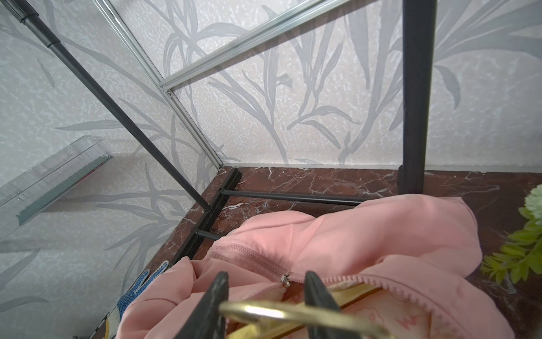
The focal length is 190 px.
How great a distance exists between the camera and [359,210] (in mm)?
231

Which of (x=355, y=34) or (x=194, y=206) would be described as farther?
(x=194, y=206)

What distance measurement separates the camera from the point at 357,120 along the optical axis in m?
0.492

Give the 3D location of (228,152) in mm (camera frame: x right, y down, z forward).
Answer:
(-168, -77, 876)

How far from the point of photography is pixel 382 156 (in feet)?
1.716

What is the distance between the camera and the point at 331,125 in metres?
0.538

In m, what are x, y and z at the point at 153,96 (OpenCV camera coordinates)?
(-0.428, -0.265, 0.734)

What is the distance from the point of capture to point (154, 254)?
752mm

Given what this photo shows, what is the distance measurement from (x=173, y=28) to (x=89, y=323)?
2.941 feet

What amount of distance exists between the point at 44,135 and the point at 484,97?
1030 mm

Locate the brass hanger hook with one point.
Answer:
(293, 315)

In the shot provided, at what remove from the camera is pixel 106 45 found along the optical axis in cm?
62.1

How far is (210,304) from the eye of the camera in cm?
7.1

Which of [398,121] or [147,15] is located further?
[147,15]

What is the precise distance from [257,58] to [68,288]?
83.4 cm

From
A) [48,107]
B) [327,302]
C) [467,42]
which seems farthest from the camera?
[48,107]

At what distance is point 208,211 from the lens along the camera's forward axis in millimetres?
650

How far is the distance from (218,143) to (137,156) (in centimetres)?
31.3
